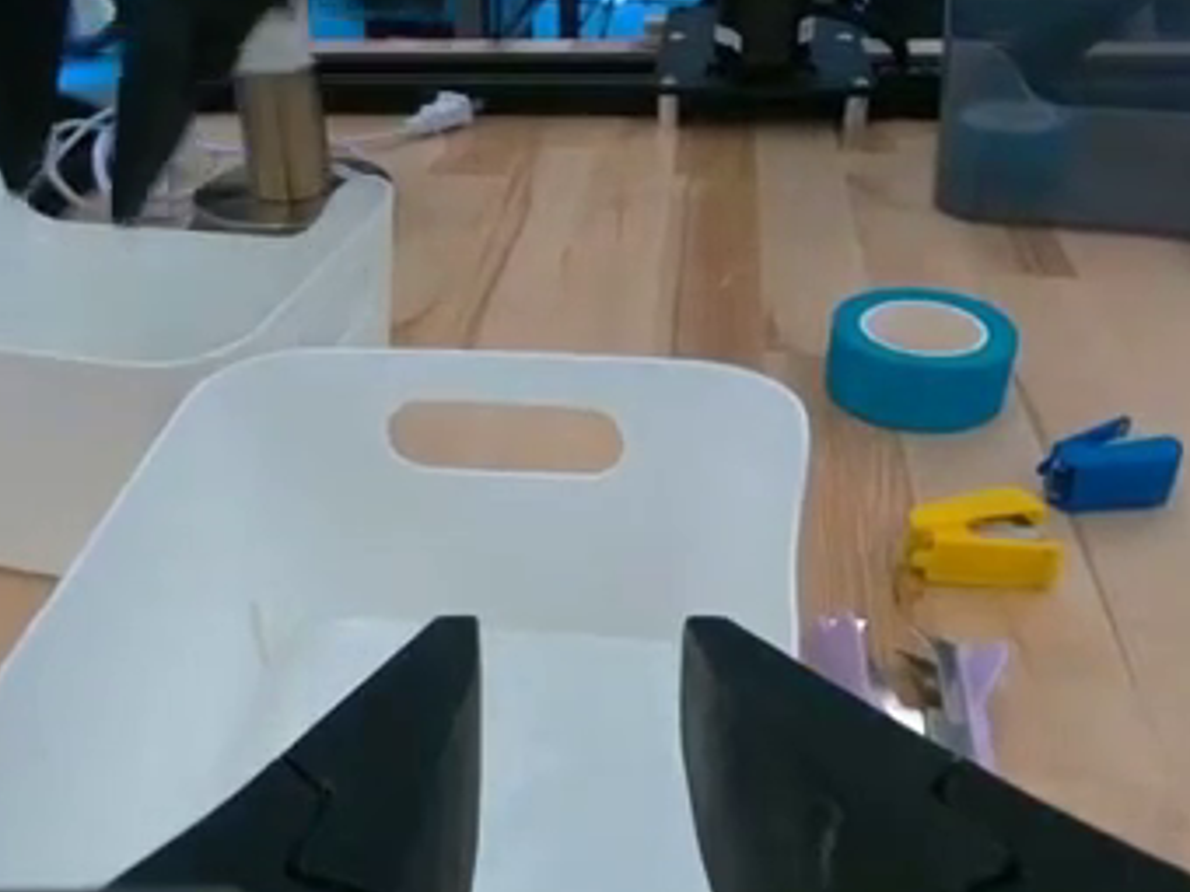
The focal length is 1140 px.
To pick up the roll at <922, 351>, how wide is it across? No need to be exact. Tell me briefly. Looks like 57 millimetres.
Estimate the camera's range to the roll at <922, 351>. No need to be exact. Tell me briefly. It's 382 millimetres away.
